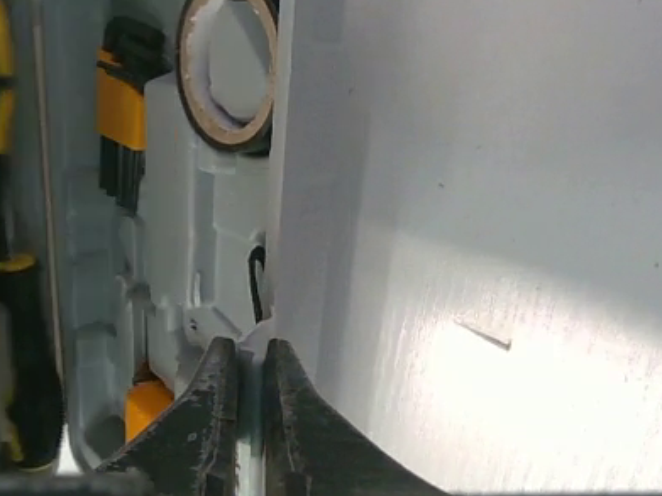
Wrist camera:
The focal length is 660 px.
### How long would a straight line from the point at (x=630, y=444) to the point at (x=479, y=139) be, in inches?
approx. 3.2 in

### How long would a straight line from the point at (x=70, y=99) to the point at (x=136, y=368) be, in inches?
approx. 3.5 in

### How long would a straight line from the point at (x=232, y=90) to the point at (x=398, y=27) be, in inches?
approx. 1.7 in

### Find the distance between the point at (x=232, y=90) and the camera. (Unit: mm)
approx. 163 mm

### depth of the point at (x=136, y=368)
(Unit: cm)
approx. 21.2 cm

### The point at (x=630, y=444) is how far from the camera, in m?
approx. 0.161 m

